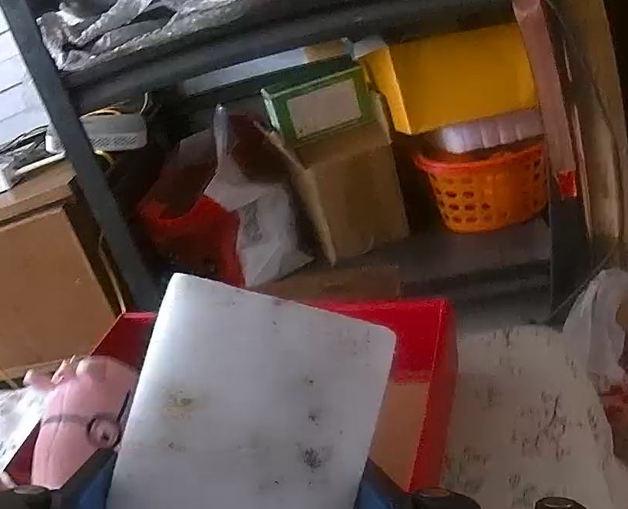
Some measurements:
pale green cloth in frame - N
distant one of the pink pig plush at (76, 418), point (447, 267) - point (447, 267)
